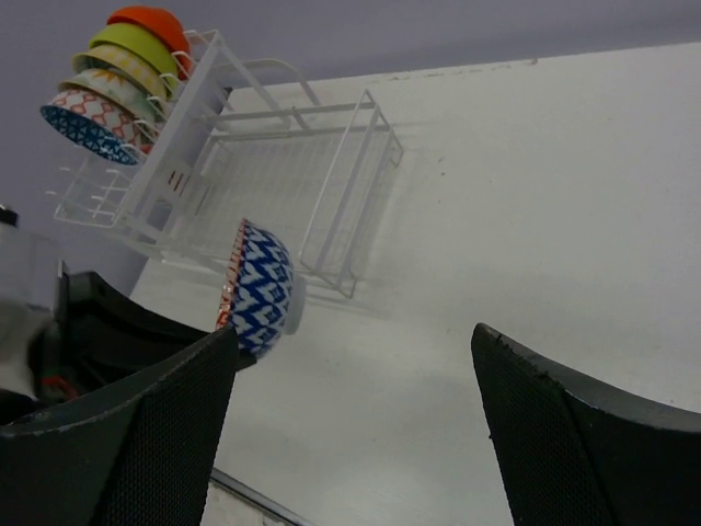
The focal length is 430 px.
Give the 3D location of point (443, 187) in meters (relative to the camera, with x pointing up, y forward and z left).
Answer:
(0.117, 0.615, -0.119)

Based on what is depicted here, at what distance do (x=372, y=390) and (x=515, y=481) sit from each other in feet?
1.457

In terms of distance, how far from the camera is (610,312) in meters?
0.458

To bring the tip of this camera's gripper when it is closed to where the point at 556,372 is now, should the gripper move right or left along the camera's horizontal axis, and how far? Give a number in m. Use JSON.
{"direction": "right", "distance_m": 0.046}

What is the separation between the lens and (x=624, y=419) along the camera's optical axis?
0.064 meters

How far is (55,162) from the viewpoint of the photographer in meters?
0.733

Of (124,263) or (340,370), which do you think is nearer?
(340,370)

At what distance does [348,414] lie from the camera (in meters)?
0.544

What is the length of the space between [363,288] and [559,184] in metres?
0.289

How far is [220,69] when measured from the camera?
948mm

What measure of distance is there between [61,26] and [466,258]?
30.10 inches

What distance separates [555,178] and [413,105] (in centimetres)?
27.2

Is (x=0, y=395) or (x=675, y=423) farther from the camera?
(x=0, y=395)

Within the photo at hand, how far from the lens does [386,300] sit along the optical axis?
1.916ft

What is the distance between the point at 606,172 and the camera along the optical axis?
1.702 ft

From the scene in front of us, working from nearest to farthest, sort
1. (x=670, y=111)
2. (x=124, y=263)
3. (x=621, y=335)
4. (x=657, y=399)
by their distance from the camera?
(x=657, y=399)
(x=621, y=335)
(x=670, y=111)
(x=124, y=263)

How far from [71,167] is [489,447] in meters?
0.805

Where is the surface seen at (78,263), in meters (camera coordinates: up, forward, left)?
(0.012, 0.789, 0.520)

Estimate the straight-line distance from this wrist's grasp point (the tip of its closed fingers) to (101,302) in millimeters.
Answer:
158

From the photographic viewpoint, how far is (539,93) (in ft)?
1.982

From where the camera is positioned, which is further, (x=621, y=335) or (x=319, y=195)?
(x=319, y=195)

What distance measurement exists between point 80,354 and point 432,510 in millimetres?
393

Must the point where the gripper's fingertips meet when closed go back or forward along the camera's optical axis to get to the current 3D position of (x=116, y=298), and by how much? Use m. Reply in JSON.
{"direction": "forward", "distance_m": 0.096}

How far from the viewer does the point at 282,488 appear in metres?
0.543

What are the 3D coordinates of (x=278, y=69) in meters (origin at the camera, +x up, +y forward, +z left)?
(0.404, 0.865, 0.162)

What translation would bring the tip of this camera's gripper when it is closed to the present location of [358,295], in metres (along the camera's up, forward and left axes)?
(-0.018, 0.457, -0.001)

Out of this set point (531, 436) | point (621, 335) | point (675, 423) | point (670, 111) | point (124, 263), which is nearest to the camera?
point (675, 423)
